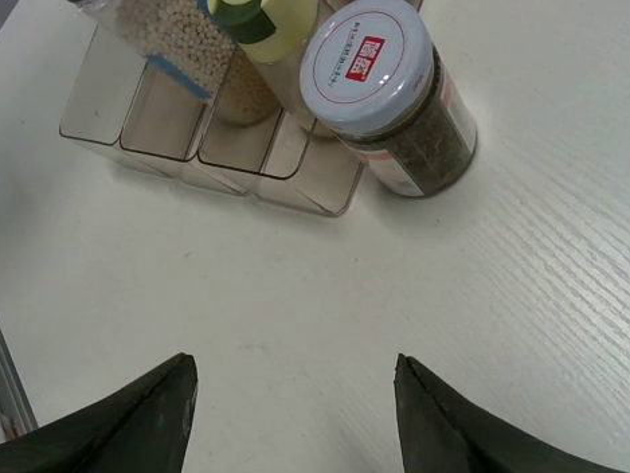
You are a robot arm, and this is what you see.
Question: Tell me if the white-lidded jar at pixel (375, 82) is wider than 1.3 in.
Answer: yes

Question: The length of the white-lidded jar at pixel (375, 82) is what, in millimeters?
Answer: approximately 105 mm

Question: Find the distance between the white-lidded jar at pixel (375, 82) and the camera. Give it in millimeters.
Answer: approximately 224 mm

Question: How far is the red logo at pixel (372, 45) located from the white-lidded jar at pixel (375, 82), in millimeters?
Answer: approximately 19 mm

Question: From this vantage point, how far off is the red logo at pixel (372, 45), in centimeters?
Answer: approximately 22.8 cm

